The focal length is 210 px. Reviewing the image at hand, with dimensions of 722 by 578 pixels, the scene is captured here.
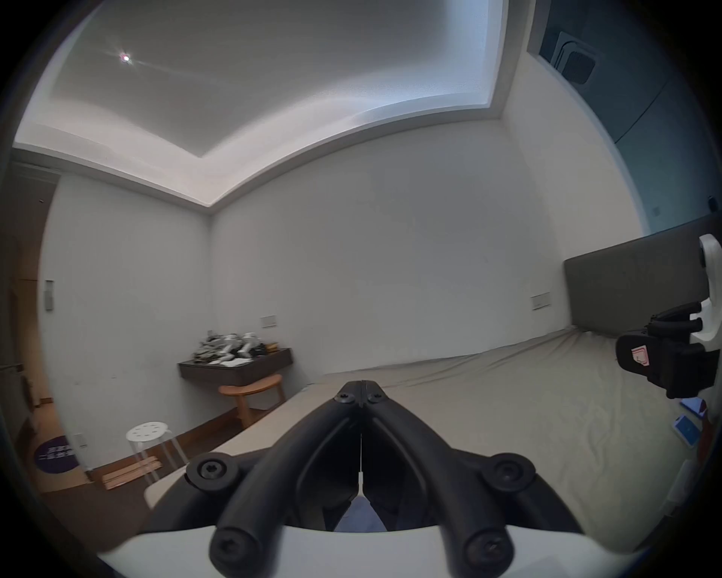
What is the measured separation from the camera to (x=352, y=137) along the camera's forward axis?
1.493m

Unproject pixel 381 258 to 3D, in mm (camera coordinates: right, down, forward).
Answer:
(147, -225, 1514)

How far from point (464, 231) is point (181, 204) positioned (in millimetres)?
2731

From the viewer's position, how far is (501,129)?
1.246 m

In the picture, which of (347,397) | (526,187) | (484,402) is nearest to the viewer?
(347,397)

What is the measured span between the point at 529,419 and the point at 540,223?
141.0 cm

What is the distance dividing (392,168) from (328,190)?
55.0 cm

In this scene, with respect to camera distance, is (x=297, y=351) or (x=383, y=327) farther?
(x=297, y=351)

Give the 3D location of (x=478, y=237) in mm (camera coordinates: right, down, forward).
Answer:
(821, -370, 1332)

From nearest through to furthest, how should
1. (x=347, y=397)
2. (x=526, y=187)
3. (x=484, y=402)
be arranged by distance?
(x=347, y=397) → (x=484, y=402) → (x=526, y=187)

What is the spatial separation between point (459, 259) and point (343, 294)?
0.874m

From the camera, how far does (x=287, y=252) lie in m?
1.728

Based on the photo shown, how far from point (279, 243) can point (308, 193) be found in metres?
0.509

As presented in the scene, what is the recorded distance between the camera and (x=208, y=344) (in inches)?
61.12

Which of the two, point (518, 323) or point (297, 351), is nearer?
point (518, 323)

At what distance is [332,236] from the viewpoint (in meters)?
1.620

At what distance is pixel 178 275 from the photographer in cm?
160.8

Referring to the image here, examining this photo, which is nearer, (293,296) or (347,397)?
(347,397)

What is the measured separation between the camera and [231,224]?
6.402 feet

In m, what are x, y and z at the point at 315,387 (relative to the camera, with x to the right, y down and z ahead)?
(-0.311, 0.656, 1.324)

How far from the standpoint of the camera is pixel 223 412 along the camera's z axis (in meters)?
1.692

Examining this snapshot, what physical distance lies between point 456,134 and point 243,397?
8.107 ft

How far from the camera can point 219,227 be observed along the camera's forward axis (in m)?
2.009
